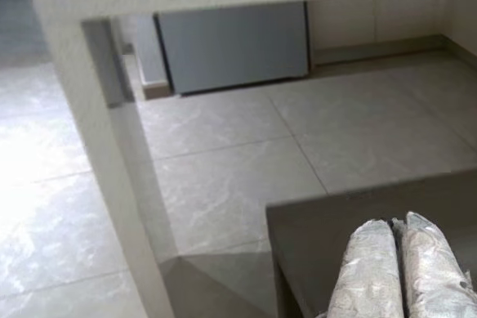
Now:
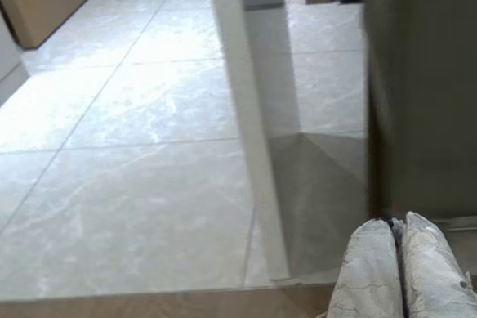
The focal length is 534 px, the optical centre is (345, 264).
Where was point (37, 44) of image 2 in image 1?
out of view
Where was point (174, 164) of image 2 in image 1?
[50, 316]
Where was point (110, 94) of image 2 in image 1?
out of view
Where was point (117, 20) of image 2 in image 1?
out of view
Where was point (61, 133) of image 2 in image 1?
out of view
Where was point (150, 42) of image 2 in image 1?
out of view
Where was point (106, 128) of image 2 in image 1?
out of view
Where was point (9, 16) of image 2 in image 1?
out of view
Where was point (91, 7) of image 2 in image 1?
out of view
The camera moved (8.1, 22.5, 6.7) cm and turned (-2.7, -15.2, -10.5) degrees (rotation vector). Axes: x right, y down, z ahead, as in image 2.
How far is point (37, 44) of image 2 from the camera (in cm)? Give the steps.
In image 1: out of view, so can't triangulate
Depth by eye ≈ 210.9 cm
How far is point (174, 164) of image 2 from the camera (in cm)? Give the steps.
In image 1: (50, 316)
Lens distortion: small
With the camera's turn undone = (50, 316) rotated by (2.7, 15.2, 10.5) degrees = (213, 250)
Parallax in y = 250 − 164 = 86 px
Pixels from centre = 250 − 264 = -14 px
Depth = (focal length × move down − pixels from centre × move ahead) / parallax = (534 × 22.5 − (-14) × 6.7) / 86 = (12015 − (-93.8)) / 86 = 12108.8 / 86 = 140.8 cm
